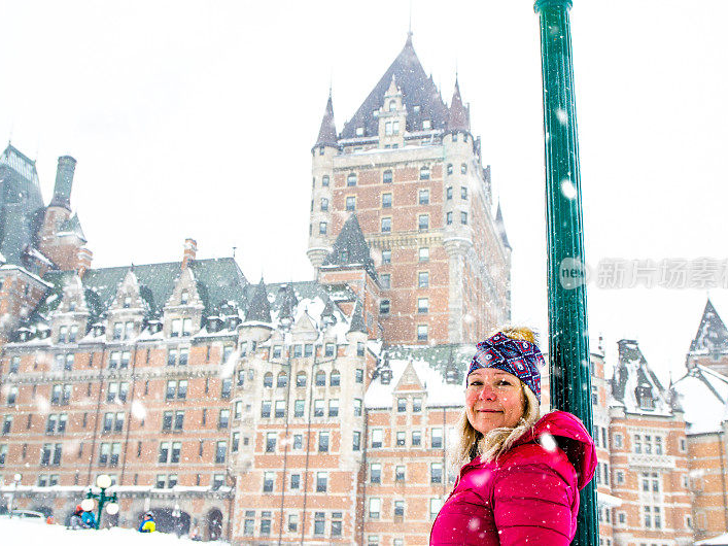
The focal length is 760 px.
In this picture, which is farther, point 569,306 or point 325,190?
point 325,190

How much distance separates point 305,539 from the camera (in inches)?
1677

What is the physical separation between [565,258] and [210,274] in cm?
5411

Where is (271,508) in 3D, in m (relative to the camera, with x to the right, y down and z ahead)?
(-5.28, 13.43, 43.71)

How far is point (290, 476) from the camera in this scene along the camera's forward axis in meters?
44.1

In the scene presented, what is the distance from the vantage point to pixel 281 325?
48024 millimetres

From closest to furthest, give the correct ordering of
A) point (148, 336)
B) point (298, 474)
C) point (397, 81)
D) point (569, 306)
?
point (569, 306) → point (298, 474) → point (148, 336) → point (397, 81)

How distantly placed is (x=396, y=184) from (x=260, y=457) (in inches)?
980

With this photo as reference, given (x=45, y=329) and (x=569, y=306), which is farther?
(x=45, y=329)

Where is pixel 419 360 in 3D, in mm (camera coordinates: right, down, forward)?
(3464, 5413, 47514)

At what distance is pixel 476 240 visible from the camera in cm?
6112

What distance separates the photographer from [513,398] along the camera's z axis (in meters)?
3.20

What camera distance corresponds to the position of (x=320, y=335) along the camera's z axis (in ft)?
152

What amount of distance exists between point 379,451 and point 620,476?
1498cm

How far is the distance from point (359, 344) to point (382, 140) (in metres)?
21.8

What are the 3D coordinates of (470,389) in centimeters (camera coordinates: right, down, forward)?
(46, 51, 332)

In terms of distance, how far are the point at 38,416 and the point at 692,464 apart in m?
44.1

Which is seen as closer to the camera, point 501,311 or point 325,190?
point 325,190

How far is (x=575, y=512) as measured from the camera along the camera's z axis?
2754 mm

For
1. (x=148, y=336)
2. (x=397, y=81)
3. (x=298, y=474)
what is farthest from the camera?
(x=397, y=81)

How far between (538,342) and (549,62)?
89.5 inches

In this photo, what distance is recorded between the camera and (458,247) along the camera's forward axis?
186ft

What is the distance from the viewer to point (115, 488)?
159 ft
